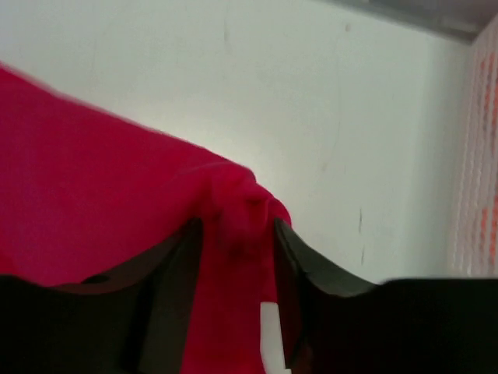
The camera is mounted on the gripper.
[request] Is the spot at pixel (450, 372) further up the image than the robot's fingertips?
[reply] No.
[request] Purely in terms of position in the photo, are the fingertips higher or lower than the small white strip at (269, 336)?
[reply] In the photo, the fingertips appear higher than the small white strip at (269, 336).
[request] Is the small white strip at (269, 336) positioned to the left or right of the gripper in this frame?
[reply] The small white strip at (269, 336)? right.
